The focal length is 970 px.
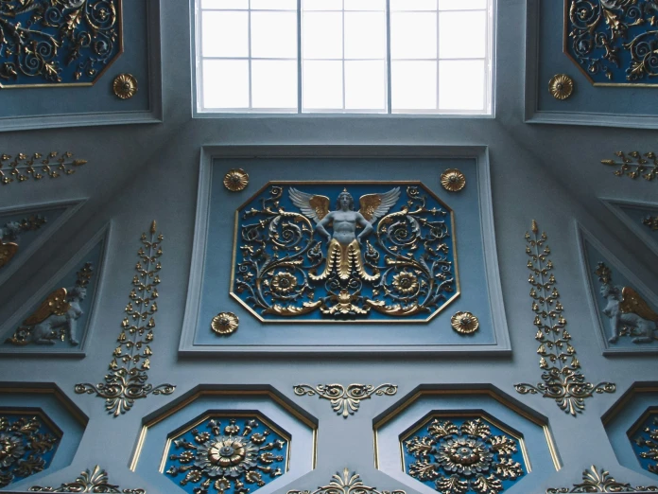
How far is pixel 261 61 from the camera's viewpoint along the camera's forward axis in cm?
1255

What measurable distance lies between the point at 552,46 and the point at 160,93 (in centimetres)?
469

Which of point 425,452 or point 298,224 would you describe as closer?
point 425,452

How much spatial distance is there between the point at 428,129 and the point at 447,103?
67 centimetres

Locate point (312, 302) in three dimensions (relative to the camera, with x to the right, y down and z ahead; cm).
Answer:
(-19, 63, 1114)

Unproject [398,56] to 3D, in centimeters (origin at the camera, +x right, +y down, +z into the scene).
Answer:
(90, -247, 1256)

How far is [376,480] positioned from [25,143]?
5.17 meters

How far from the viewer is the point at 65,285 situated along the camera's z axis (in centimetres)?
1113

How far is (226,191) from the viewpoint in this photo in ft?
39.3

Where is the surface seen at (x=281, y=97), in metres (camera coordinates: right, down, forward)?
(-0.62, -1.92, 12.56)

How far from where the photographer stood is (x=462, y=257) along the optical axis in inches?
451

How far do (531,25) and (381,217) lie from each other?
2878 mm

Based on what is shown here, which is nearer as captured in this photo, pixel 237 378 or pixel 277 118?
pixel 237 378

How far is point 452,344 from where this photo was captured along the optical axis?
34.9 ft

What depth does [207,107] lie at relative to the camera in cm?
1248

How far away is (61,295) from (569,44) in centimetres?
646

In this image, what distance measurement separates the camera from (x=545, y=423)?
32.4 ft

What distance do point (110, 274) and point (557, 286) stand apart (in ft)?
16.9

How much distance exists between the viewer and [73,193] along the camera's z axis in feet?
37.1

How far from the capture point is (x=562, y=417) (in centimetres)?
982
